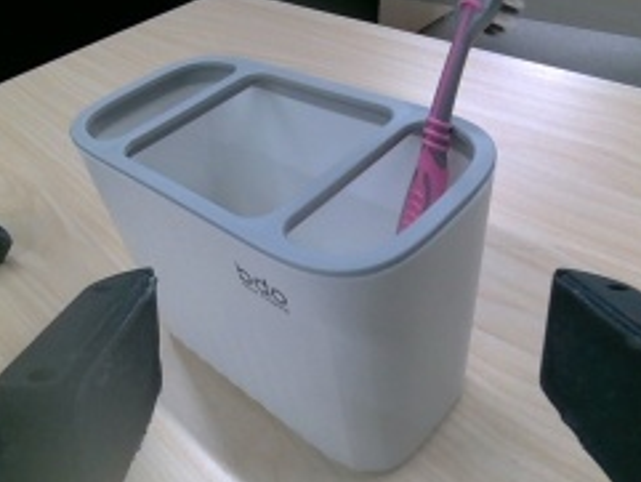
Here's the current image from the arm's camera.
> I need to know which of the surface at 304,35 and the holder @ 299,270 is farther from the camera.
surface at 304,35
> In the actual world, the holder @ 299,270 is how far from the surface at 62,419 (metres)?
0.08
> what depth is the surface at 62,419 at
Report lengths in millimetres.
63
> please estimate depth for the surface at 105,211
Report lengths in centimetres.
37
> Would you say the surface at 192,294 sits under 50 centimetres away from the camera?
yep
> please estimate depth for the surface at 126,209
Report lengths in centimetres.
21
